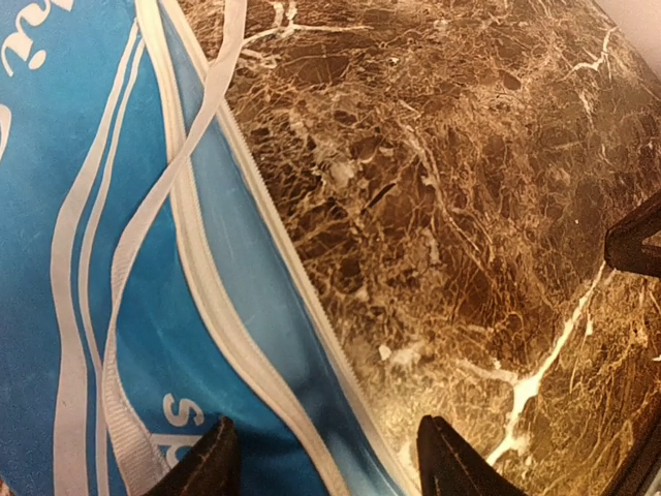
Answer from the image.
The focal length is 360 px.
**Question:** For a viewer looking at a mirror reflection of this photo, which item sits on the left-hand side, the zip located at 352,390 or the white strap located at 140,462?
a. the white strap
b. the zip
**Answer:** b.

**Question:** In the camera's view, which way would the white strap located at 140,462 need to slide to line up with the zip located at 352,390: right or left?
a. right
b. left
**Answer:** a.

